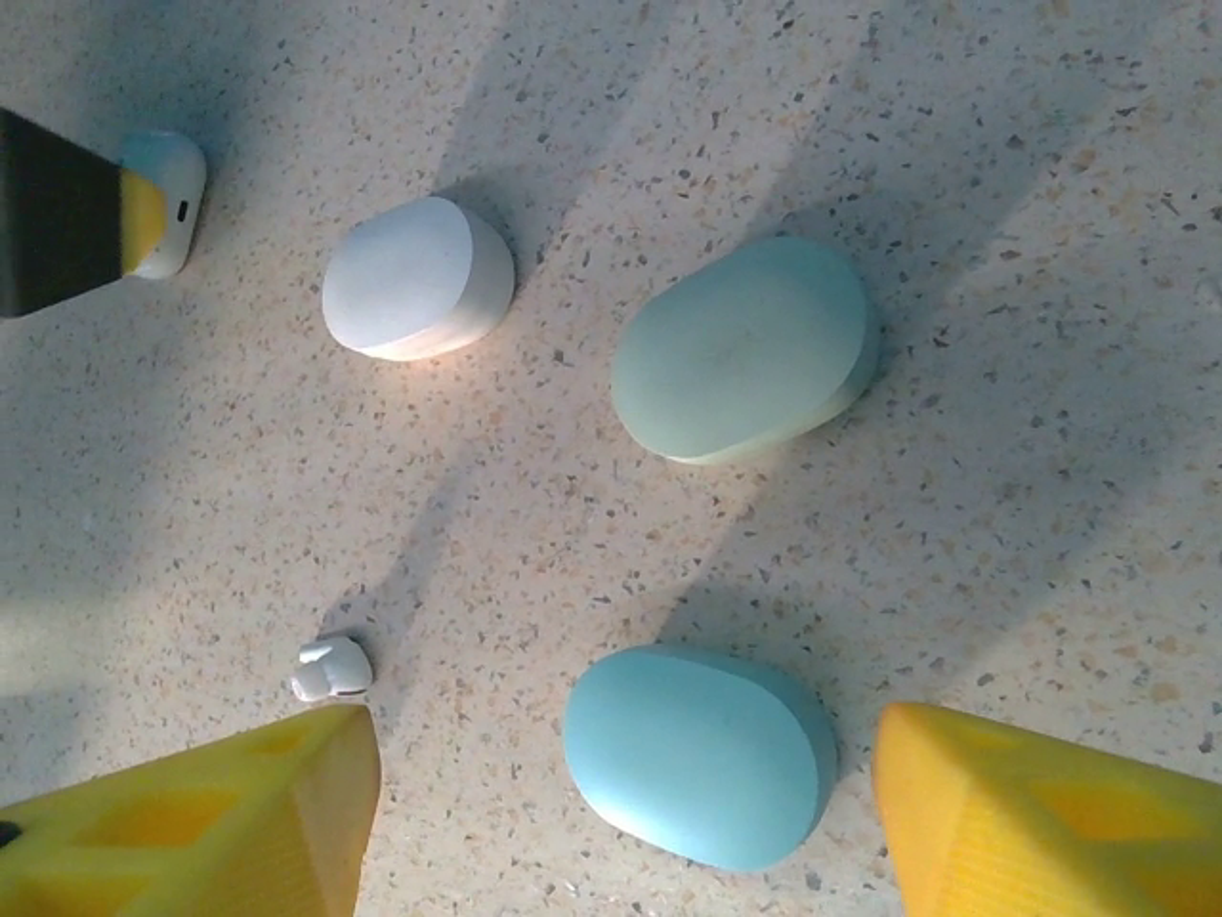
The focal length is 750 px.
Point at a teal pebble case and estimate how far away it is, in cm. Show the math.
Pixel: (697, 755)
Endpoints: (566, 708), (829, 796)
Span in pixels = √((829 - 566)² + (796 - 708)²) = 277 px
Physical span ≈ 6.0 cm
Depth = focal length · physical span / span in pixels = 750 · 6.0 / 277 = 16.2 cm
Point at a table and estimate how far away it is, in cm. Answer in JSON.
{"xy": [1070, 575], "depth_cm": 14.6}
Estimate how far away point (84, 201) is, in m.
0.247
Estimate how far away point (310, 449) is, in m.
0.259
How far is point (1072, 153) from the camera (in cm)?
15.2
